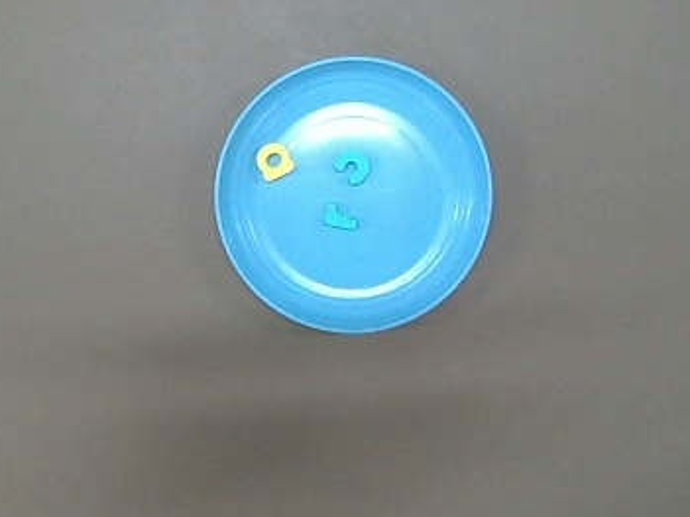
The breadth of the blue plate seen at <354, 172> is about 20 cm.
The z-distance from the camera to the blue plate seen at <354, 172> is 56 cm.
